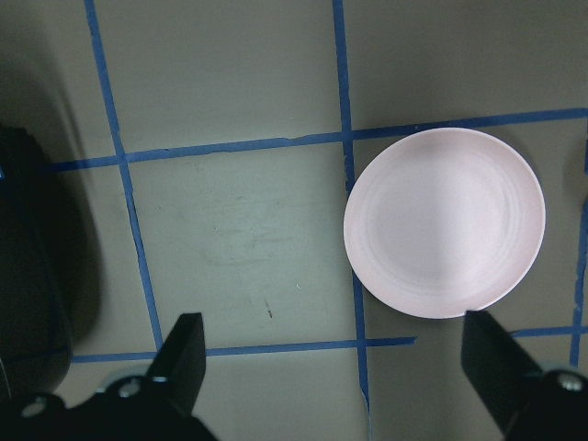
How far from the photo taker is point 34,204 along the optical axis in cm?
47.4

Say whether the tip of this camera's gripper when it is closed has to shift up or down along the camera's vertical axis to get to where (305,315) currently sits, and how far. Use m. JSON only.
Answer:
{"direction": "down", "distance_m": 0.072}

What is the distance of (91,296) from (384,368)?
1.158ft

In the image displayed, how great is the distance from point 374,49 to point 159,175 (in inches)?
10.02

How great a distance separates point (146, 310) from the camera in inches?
19.75

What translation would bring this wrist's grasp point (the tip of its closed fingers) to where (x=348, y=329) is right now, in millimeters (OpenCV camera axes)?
(43, 88, 334)

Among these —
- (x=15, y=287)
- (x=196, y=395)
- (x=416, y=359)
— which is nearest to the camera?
(x=196, y=395)

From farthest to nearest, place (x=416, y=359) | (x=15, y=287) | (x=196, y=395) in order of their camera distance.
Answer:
1. (x=416, y=359)
2. (x=15, y=287)
3. (x=196, y=395)

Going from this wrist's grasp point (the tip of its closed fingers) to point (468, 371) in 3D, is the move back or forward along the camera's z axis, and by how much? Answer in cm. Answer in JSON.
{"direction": "back", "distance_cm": 1.8}

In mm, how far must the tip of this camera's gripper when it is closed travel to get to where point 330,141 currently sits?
303

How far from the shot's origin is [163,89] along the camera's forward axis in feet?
1.424

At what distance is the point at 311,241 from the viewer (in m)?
0.467

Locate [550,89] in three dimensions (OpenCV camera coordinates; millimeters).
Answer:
(240, -125, 412)

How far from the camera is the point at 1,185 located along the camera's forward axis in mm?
394

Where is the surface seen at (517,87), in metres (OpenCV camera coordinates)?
(0.209, -0.127, 0.414)

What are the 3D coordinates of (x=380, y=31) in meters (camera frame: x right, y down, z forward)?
(0.075, -0.178, 0.408)

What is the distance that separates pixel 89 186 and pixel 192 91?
0.511ft

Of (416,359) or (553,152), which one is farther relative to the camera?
(416,359)

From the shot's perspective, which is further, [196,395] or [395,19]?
[395,19]

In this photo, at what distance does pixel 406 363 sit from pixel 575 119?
0.313m

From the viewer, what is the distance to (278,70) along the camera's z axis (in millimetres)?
423

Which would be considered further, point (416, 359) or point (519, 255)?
point (416, 359)

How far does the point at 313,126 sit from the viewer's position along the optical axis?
435 millimetres

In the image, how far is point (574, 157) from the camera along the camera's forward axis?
0.427 metres

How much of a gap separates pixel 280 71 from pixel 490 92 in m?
0.205

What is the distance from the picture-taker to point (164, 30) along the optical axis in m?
0.419
